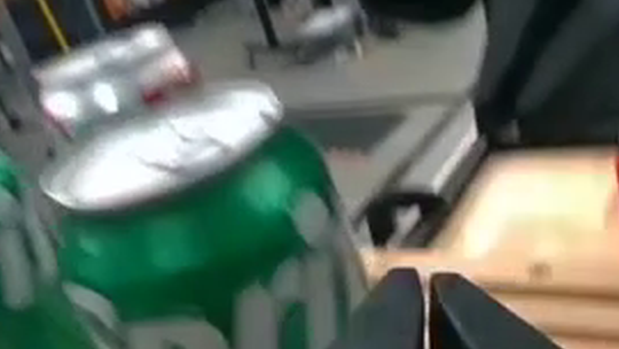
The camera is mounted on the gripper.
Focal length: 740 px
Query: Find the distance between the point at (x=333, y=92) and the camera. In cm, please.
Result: 383
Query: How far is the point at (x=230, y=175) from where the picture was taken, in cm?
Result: 15
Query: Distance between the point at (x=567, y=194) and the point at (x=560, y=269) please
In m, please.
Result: 0.39
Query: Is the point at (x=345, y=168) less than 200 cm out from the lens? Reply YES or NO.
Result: NO
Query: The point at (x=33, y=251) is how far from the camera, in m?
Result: 0.24
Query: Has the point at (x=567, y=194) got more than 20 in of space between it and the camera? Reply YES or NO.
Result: YES
